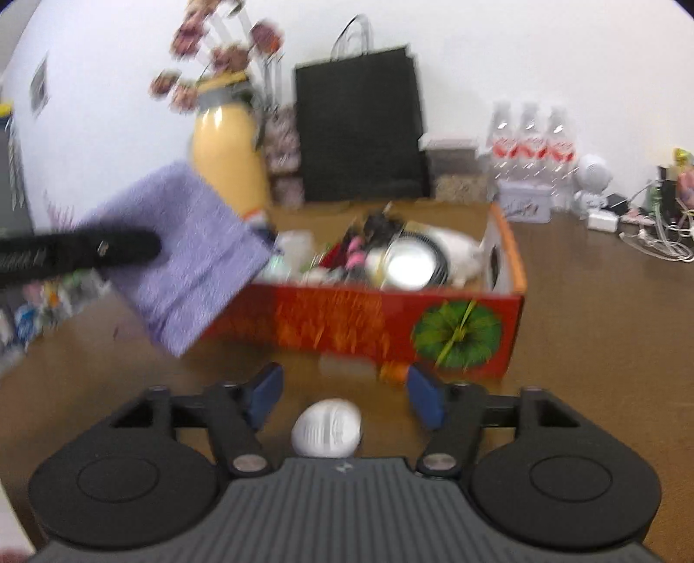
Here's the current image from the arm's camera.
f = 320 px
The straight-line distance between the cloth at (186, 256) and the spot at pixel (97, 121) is 137.6cm.
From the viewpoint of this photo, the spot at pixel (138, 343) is 29.8cm away.
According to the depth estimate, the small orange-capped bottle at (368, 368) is 22.8cm from the camera.
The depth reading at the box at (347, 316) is 21.5cm.
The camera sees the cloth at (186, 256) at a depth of 17.6cm.
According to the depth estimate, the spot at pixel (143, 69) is 73.9cm from the camera.
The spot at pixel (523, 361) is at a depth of 21.6cm.
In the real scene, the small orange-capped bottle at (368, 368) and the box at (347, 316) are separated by 4.4cm, point to point.
